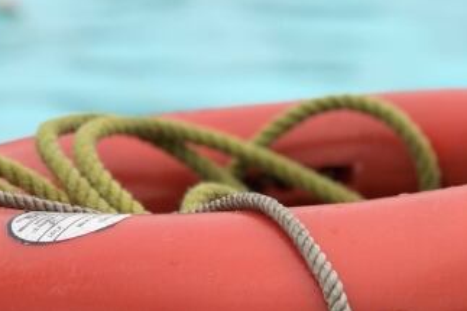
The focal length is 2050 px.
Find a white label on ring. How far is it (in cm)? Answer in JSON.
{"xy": [58, 226], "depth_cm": 147.1}
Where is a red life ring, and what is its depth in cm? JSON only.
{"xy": [250, 304], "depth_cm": 139.4}
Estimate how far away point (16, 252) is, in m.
1.448
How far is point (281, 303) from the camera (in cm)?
139.4
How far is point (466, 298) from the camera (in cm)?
140.6
